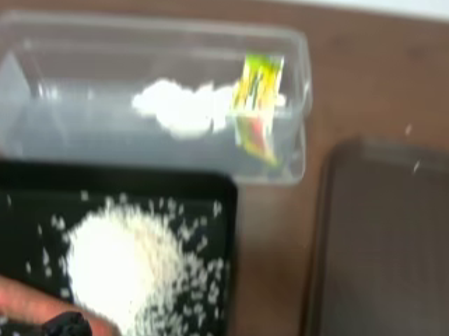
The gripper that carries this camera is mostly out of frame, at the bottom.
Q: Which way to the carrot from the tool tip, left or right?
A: Left.
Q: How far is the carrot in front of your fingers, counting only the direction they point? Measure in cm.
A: 21.6cm.
